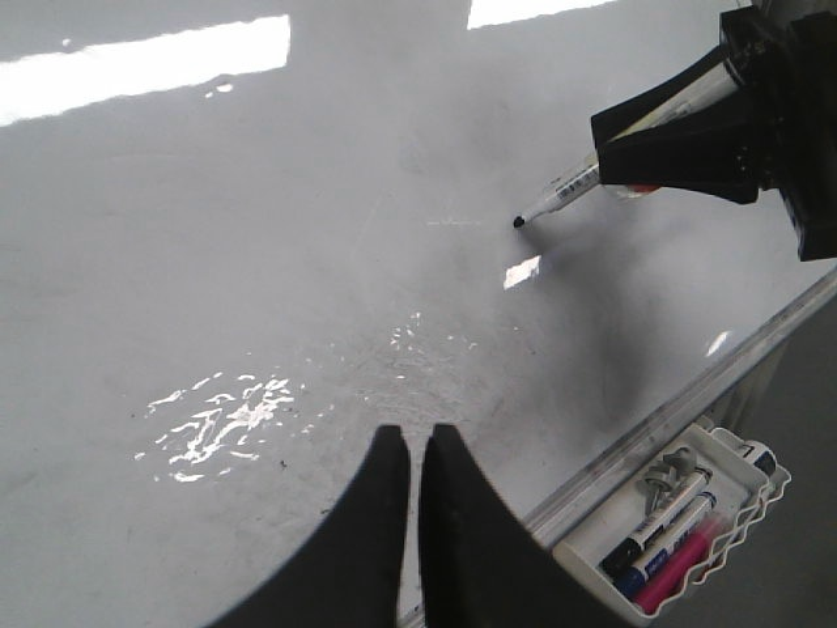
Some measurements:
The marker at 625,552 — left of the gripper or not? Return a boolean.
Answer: False
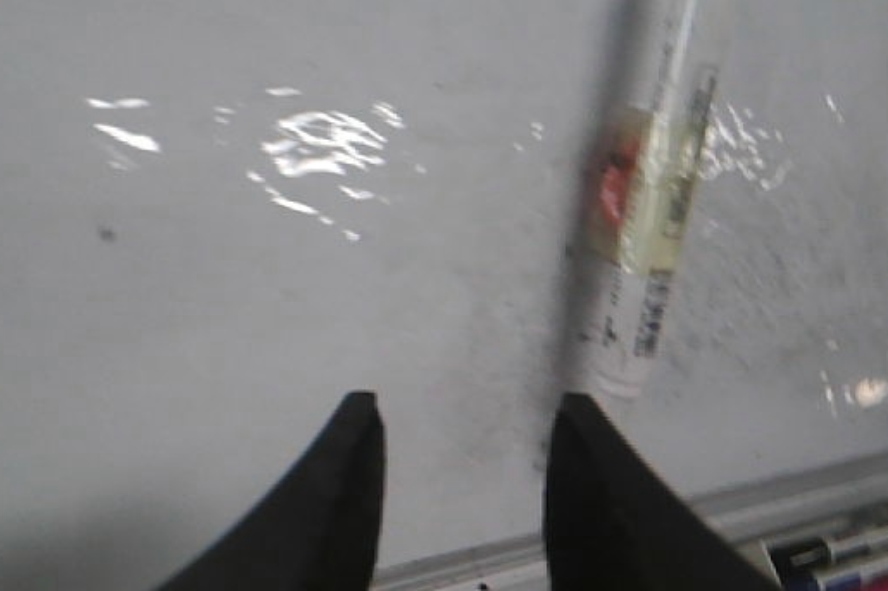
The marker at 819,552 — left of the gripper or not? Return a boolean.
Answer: False
